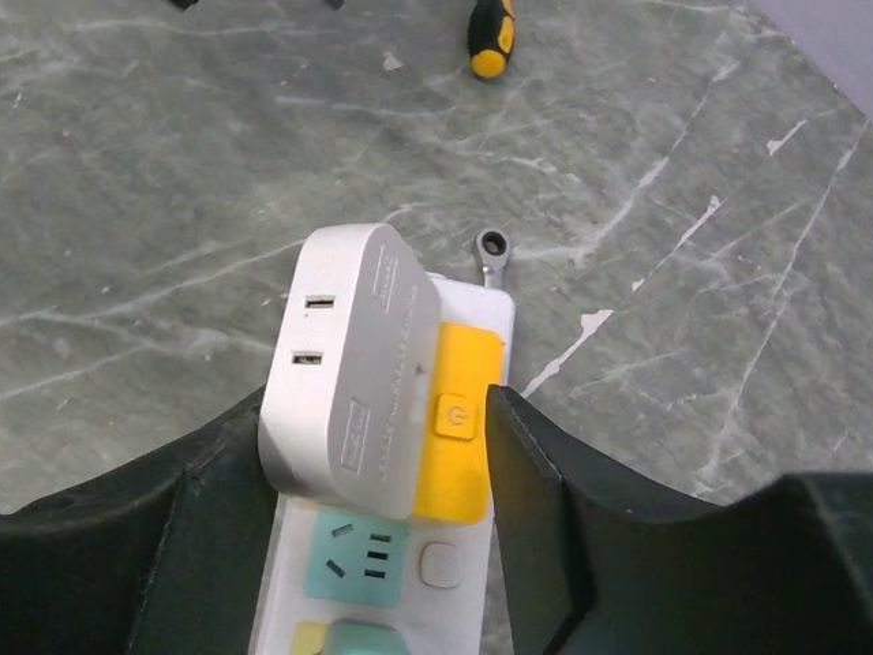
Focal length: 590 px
> Is the fingertip distance to the white plug at pixel (355,355) shorter than 5 cm?
yes
> whats the distance to the socket at pixel (359,542) from the gripper fingers
(Unit: cm) Leave out the unit.
8.7
> In the direction the gripper is pointing, how far off is the yellow-handled screwdriver at pixel (483,57)? (Unit: cm) Leave out the unit.
23.1
> hand lined up w/ the yellow-handled screwdriver at pixel (483,57) to within 3 cm?
no
> Compute the distance between the fingertips and the wrench at pixel (491,244). (Unit: cm) Leave out the unit.
17.2
